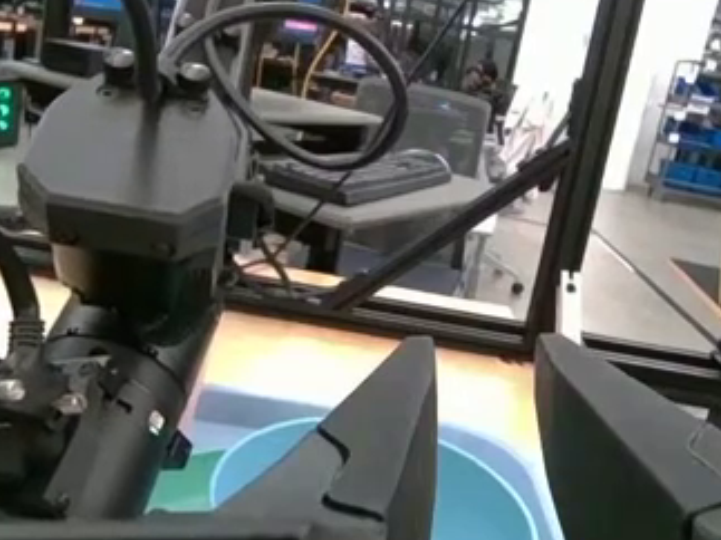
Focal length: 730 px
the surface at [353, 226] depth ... 101 centimetres
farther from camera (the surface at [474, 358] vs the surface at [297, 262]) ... The surface at [297, 262]
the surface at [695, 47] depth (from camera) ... 571 centimetres
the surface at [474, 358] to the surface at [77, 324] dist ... 55 centimetres
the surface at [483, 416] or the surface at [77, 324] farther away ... The surface at [483, 416]
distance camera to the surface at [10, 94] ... 562 centimetres
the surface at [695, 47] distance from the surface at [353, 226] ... 575 centimetres
